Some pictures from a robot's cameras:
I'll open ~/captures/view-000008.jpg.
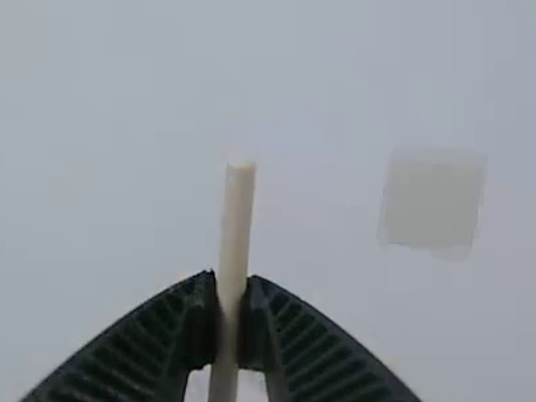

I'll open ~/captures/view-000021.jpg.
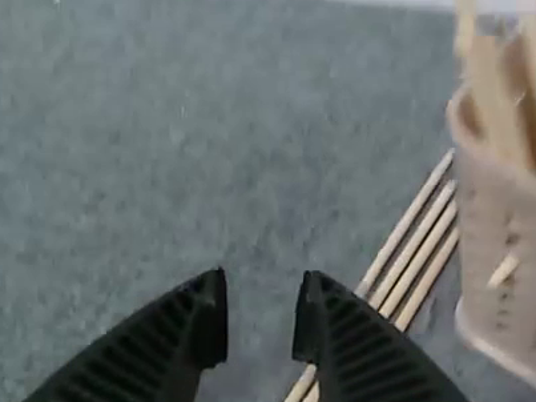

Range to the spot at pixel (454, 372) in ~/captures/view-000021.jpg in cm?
About 28.8 cm.
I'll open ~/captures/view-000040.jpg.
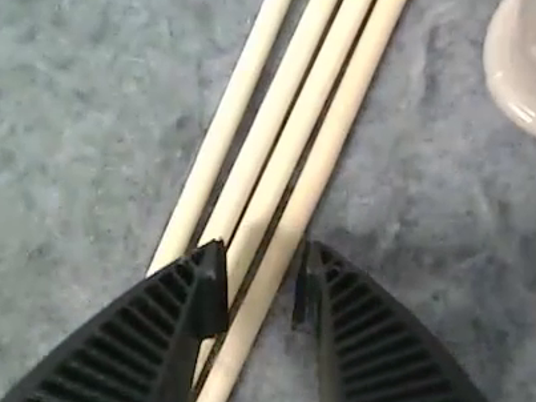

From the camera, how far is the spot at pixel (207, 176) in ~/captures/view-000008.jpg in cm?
About 35.8 cm.
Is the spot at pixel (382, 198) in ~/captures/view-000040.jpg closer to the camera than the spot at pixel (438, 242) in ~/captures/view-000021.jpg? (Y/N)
Y.
